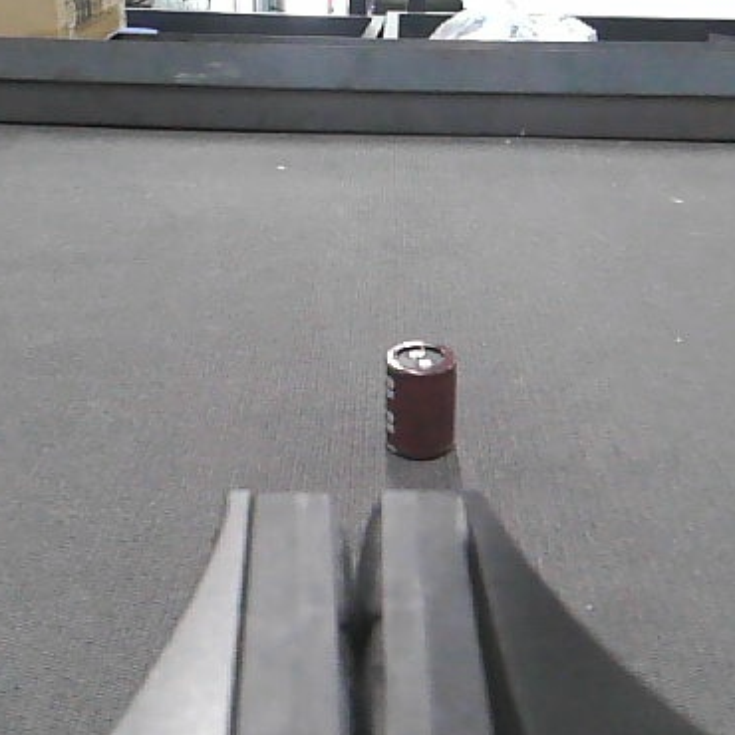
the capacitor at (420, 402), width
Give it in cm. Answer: Close to 2.8 cm.
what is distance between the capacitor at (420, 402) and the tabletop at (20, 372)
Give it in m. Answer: I get 0.209 m.
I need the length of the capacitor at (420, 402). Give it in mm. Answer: close to 49 mm
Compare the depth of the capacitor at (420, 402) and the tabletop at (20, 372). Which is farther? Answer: The tabletop is more distant.
